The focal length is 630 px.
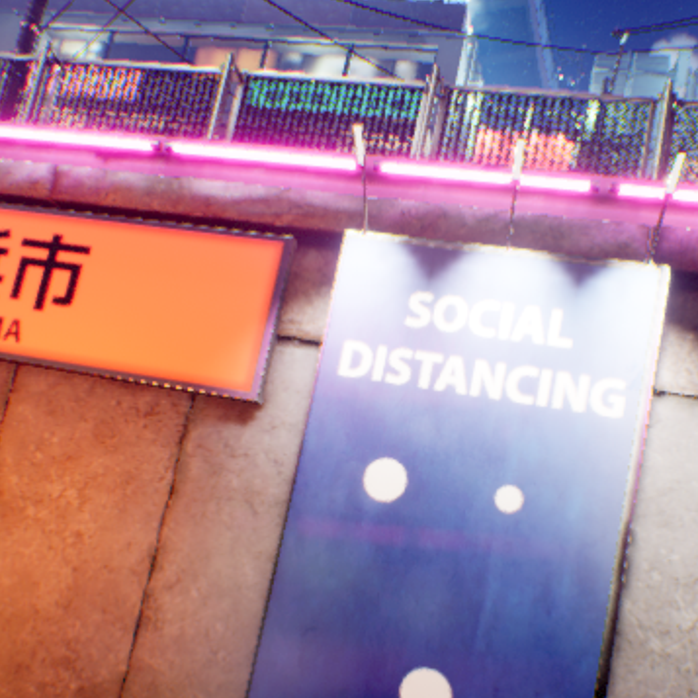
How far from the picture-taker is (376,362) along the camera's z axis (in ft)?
17.4

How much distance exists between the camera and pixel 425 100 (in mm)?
7757

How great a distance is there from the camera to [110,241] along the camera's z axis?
6.96 metres

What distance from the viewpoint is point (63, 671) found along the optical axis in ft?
19.0

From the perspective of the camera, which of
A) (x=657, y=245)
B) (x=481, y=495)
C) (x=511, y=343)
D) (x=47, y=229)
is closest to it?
(x=481, y=495)

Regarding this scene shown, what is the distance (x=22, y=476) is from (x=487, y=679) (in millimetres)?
5020

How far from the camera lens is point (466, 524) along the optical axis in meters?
4.71

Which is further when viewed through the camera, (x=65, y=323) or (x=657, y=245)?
(x=65, y=323)

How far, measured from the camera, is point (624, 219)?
20.4 feet

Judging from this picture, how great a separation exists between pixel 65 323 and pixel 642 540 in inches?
234

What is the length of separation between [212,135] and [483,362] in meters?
4.71

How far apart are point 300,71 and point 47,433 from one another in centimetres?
1808

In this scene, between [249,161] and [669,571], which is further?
[249,161]

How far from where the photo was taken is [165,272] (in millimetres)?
6694

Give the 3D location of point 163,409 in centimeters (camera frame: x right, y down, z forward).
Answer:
(-183, 65, 641)

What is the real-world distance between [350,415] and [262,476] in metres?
1.28

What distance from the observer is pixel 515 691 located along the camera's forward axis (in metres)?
4.23

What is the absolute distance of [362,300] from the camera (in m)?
5.51

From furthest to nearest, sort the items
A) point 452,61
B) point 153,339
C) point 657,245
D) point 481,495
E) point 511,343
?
1. point 452,61
2. point 153,339
3. point 657,245
4. point 511,343
5. point 481,495

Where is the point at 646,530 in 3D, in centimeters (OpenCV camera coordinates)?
(255, 155, 498)

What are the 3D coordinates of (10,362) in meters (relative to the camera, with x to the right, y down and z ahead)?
(-3.51, 0.21, 6.96)

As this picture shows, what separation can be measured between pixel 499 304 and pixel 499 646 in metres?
2.73

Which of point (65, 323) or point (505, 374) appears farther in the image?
point (65, 323)
